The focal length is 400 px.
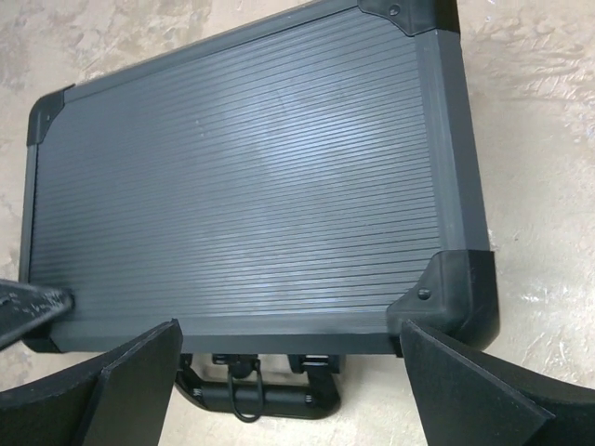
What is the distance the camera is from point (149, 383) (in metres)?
0.111

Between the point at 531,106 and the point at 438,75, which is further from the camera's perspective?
the point at 531,106

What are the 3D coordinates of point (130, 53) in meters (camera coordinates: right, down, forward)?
(-0.182, -0.185, 0.439)

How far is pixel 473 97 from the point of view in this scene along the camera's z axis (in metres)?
0.290

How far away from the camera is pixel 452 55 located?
203mm

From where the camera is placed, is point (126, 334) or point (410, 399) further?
point (410, 399)

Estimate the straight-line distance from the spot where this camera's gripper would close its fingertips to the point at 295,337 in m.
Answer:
0.067

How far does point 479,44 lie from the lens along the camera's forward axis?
11.57 inches

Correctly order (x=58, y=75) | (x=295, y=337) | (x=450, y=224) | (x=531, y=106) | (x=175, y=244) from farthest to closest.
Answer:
(x=58, y=75), (x=531, y=106), (x=175, y=244), (x=295, y=337), (x=450, y=224)

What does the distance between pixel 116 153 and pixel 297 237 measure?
15.3 centimetres

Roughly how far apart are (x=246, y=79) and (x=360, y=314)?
155mm

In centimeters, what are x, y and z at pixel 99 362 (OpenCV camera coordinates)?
(-4.8, 3.4, 9.6)

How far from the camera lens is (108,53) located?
45.3cm

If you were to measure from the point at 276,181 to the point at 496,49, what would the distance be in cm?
19.4

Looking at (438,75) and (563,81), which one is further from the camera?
(563,81)

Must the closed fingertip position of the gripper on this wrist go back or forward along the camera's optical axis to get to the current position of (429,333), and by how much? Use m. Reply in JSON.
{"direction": "back", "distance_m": 0.024}

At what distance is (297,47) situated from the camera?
23.7 cm

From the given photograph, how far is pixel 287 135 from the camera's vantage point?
0.752 ft

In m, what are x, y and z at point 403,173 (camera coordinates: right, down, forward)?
(0.052, -0.024, 0.199)

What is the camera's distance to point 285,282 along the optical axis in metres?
0.215

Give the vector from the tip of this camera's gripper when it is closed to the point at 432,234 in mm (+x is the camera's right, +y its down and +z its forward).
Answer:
(65, -32, 42)

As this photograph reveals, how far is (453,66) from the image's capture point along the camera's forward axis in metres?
0.201

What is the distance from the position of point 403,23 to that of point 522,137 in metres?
0.124

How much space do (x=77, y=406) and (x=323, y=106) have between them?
0.187 meters

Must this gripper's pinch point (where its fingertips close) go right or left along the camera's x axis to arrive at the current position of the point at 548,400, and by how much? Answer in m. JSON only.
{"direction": "right", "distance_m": 0.044}

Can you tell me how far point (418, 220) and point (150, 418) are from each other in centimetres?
13.9

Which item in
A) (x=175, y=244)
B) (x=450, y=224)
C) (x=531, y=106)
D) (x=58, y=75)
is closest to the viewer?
(x=450, y=224)
